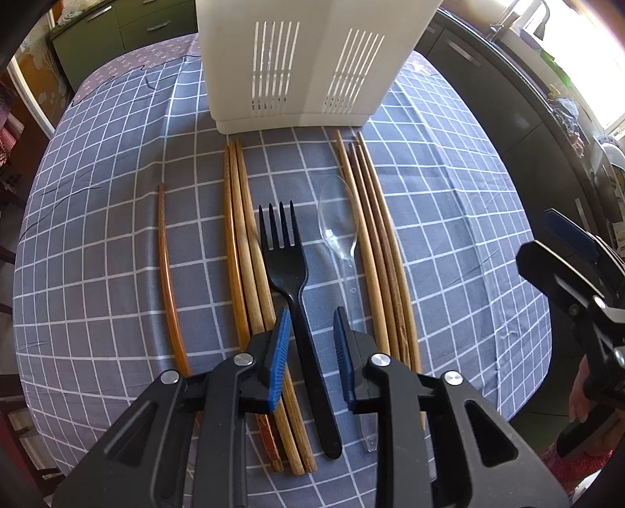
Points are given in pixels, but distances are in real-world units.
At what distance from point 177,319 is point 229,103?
144 millimetres

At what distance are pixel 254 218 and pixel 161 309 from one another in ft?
0.270

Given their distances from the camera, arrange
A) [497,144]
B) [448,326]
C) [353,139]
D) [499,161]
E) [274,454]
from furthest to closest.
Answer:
[497,144]
[499,161]
[353,139]
[448,326]
[274,454]

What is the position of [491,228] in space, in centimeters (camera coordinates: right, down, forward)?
(18.6, -2.9, 19.4)

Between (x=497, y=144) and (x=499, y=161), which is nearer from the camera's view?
(x=499, y=161)

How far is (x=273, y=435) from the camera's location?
113 mm

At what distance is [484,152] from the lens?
0.232m

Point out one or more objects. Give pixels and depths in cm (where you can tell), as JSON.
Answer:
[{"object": "clear plastic spoon", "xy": [341, 234]}, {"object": "white slotted utensil holder", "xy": [296, 58], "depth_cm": 10.8}, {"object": "black plastic fork", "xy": [291, 281], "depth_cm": 14.1}]

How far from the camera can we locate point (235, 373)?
69 millimetres

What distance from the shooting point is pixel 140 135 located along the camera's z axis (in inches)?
5.98

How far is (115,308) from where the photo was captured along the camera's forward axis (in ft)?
0.381

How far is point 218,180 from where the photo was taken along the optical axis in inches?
6.01

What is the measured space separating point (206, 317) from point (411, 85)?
1.137 ft

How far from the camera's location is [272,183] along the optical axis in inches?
6.26

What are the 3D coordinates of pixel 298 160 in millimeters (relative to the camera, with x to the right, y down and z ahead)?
(-9, -71, 168)

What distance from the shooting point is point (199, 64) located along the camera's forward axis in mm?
187

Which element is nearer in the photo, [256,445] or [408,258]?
[256,445]

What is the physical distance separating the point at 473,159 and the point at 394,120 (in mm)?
111
